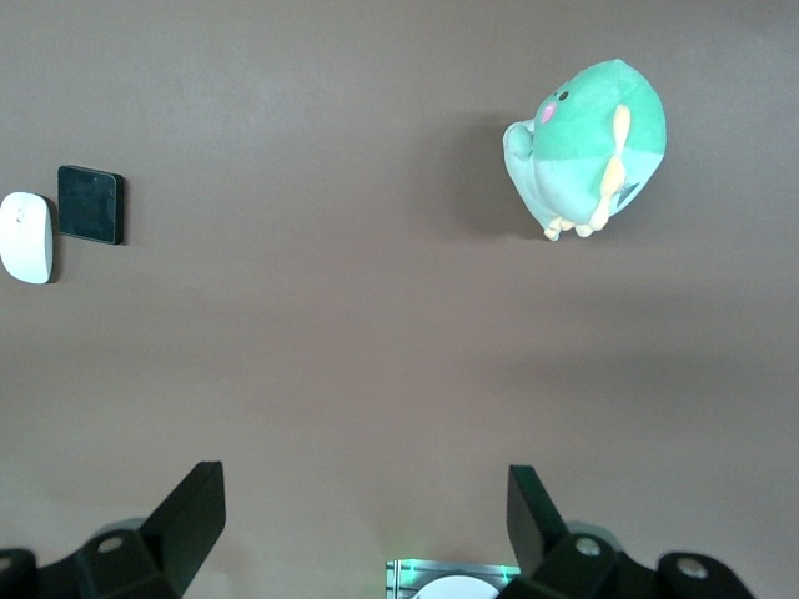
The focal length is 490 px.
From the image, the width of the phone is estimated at 79 mm.
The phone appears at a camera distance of 575 mm.
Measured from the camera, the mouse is 574 mm away.
